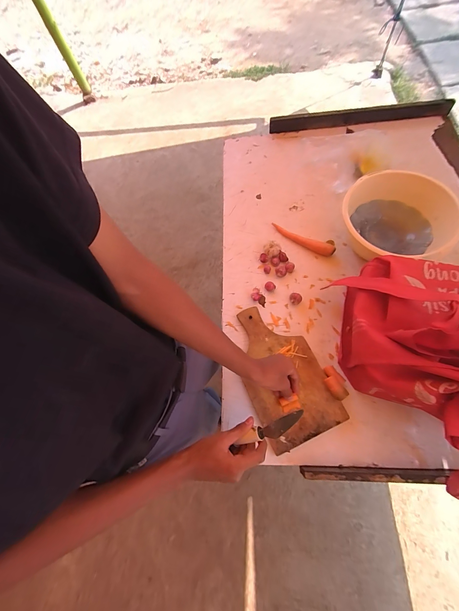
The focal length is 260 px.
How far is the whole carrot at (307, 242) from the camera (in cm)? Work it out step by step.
Edge pixels: (273, 226), (335, 247)
True size ≈ 17.2 cm
Apparent size = sqrt((335 - 273)^2 + (247 - 226)^2) = 65 px
Depth = focal length * true size / apparent size = 260 * 17.2 / 65 = 68.8 cm
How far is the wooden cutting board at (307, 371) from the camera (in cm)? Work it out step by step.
Edge pixels: (243, 310), (313, 438)
True size ≈ 31.6 cm
Apparent size = sqrt((313 - 243)^2 + (438 - 310)^2) = 146 px
Depth = focal length * true size / apparent size = 260 * 31.6 / 146 = 56.3 cm
